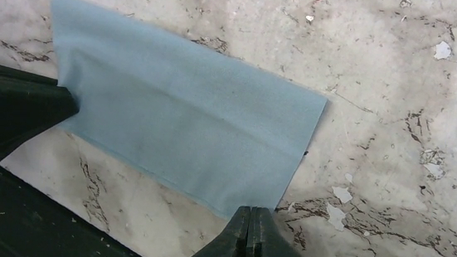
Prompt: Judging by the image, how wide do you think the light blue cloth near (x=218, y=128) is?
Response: Around 7 centimeters

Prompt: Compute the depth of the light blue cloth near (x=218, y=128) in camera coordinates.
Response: Around 15 centimeters

